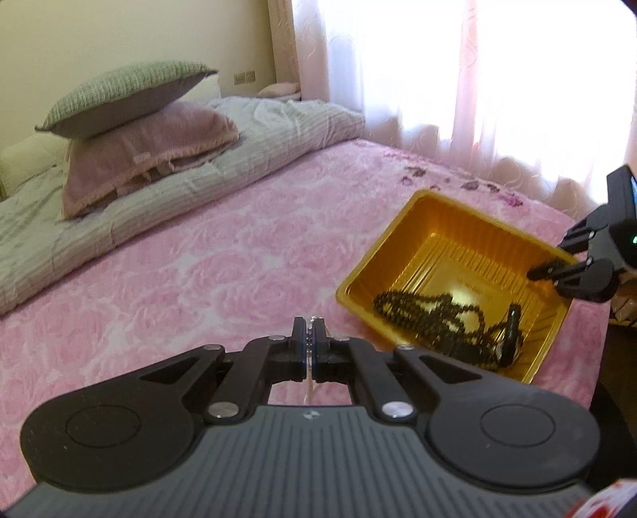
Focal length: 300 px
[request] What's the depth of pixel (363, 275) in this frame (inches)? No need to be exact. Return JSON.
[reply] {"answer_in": 15}
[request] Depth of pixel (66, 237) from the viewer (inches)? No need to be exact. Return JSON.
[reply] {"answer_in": 18}
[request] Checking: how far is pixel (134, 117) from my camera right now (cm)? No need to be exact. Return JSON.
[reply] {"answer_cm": 56}
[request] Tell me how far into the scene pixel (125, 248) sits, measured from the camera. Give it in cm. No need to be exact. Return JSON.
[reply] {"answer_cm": 56}
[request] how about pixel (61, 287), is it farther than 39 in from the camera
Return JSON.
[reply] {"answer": false}
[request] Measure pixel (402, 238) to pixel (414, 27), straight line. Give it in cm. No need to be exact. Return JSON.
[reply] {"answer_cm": 124}
